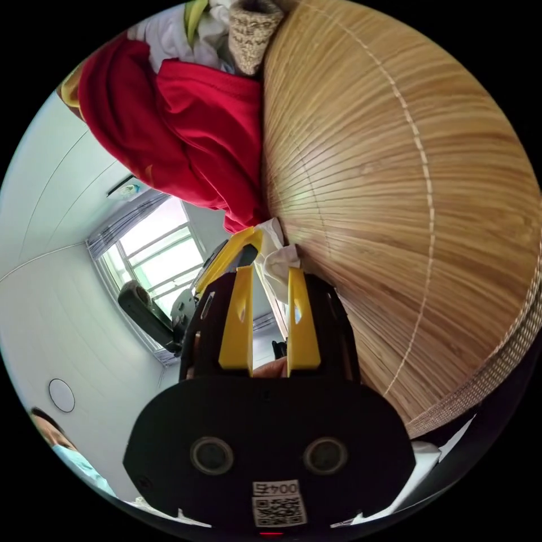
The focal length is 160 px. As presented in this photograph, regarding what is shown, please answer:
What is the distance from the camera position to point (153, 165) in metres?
0.181

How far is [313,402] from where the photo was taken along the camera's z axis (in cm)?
4.2

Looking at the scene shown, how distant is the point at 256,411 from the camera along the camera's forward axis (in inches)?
1.59
